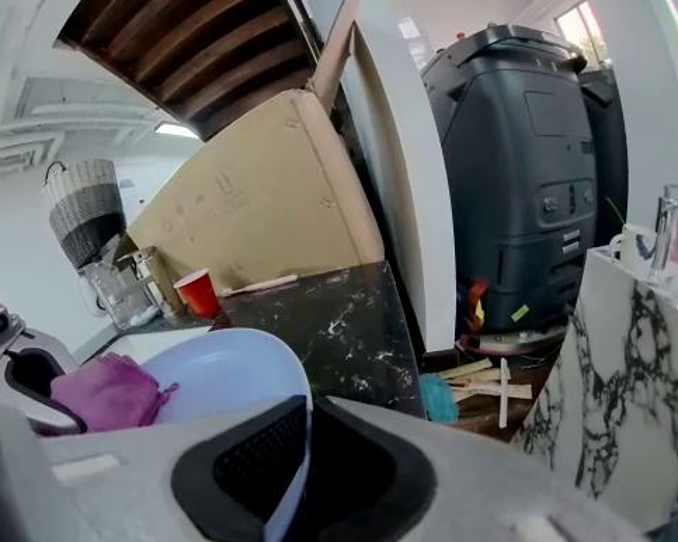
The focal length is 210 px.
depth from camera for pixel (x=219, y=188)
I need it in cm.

Somewhere near 31.6 cm.

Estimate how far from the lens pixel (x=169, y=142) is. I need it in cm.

That's 236.5 cm.

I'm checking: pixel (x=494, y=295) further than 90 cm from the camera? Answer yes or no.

no

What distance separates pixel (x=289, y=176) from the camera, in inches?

Its depth is about 12.0 in.

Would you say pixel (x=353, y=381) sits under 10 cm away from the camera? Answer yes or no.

no

